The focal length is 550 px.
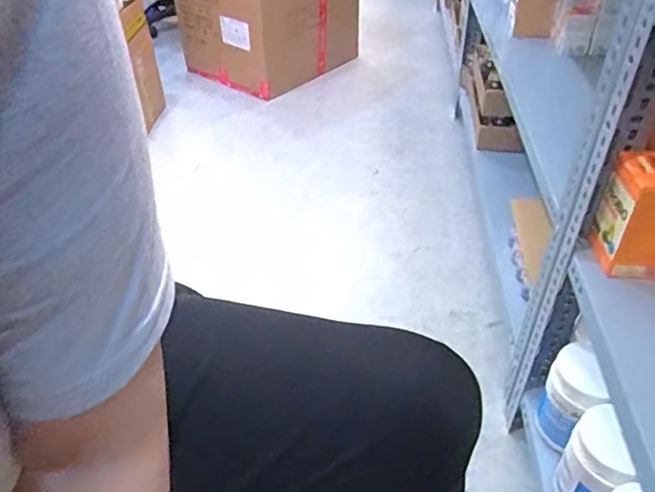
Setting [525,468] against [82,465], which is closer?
[82,465]

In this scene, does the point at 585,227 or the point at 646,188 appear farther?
the point at 585,227

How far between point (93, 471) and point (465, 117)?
5.872 feet

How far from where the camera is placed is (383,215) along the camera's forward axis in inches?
62.38

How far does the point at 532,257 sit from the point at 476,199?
36.6 cm

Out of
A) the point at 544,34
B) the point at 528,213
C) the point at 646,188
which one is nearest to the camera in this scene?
the point at 646,188

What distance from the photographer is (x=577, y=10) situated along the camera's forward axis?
4.171 ft

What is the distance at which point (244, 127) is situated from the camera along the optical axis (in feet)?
6.12

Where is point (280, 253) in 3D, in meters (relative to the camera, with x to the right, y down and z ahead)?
(-0.147, 0.021, 1.681)

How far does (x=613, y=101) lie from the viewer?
2.047 ft

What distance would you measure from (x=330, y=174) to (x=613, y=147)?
1101mm

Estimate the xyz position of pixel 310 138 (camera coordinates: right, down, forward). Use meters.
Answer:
(-0.062, -0.387, 1.960)

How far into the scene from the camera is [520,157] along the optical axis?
55.27 inches

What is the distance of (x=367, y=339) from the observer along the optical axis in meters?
0.49

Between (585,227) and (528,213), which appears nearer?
(585,227)

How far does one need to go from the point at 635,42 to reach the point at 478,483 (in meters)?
0.73

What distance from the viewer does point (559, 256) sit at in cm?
77.2

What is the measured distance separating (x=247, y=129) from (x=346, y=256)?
0.61 m

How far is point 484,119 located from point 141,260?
1415 mm

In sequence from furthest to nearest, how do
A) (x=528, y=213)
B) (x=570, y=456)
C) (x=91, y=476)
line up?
1. (x=528, y=213)
2. (x=570, y=456)
3. (x=91, y=476)

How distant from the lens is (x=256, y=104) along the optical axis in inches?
80.02

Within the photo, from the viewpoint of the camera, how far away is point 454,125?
1.96 metres

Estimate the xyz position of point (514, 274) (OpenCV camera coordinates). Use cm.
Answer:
(38.4, 5.7, 113.4)
